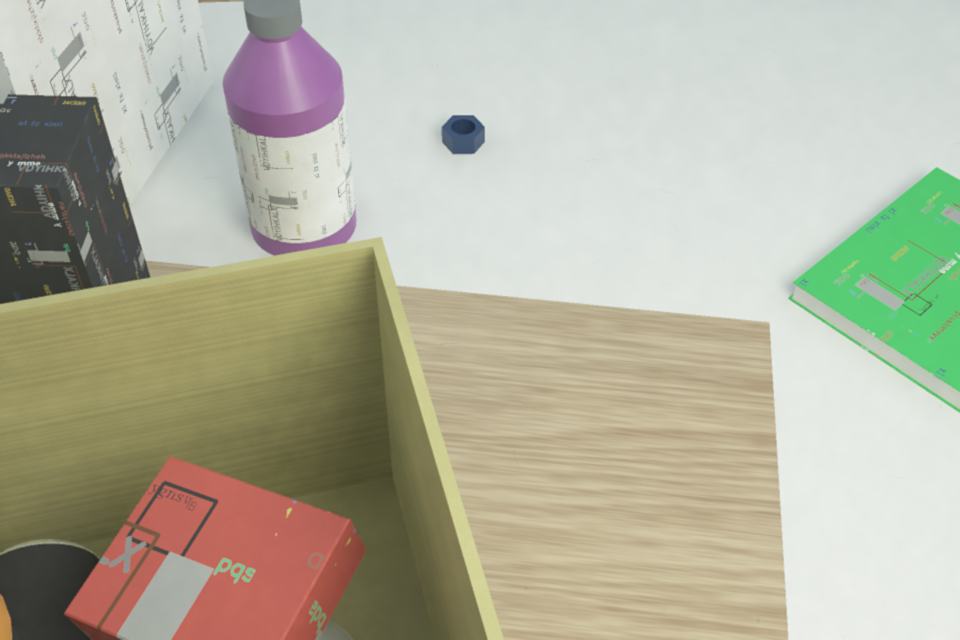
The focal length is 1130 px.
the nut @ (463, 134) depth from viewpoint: 783 millimetres.
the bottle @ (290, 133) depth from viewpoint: 627 millimetres.
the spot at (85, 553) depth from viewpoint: 511 millimetres.
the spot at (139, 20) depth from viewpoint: 697 millimetres.
